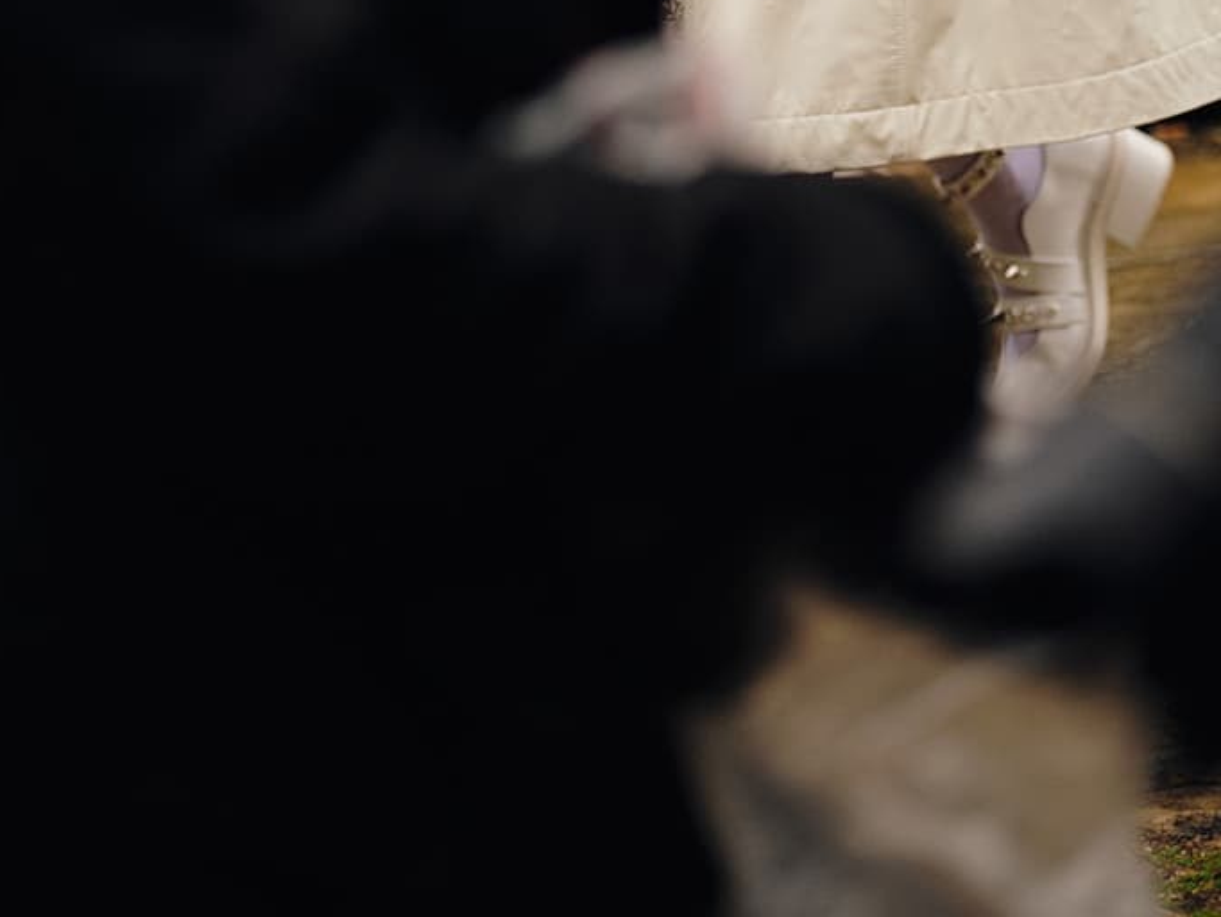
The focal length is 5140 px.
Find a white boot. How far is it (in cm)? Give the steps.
Pixel: (1069, 265)
Edges: (1012, 421), (1130, 129)
Size in the image = sqrt((1130 - 1012)**2 + (421 - 129)**2) = 315 px
True size ~ 22.6 cm
Depth = focal length * true size / size in the image = 5140 * 22.6 / 315 = 368.8 cm
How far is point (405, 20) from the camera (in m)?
2.177
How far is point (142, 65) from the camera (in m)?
2.102
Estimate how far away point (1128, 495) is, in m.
2.183
